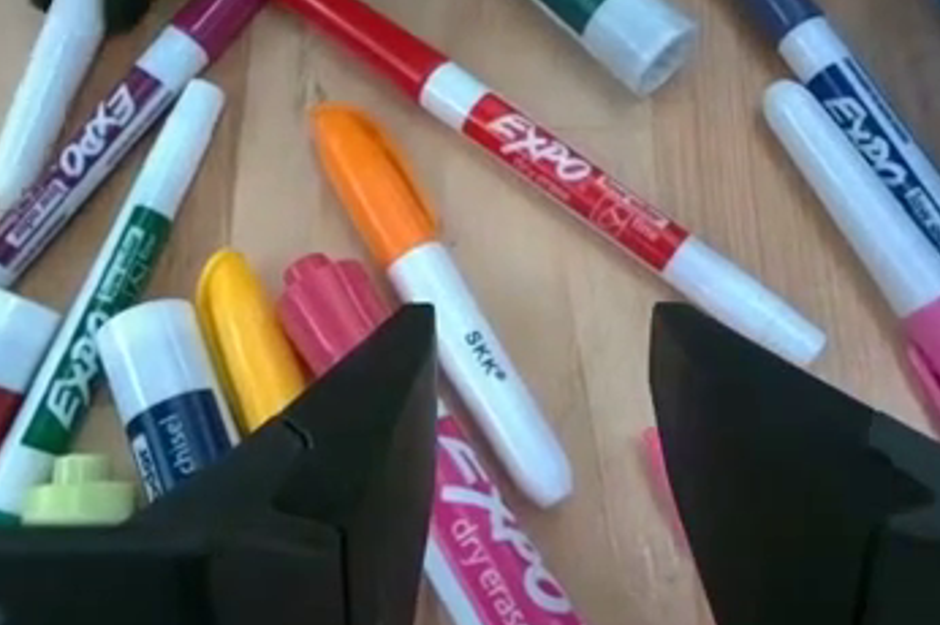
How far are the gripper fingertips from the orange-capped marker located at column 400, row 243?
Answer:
About 6.3 cm
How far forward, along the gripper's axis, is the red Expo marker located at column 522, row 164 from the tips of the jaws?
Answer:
About 6.9 cm
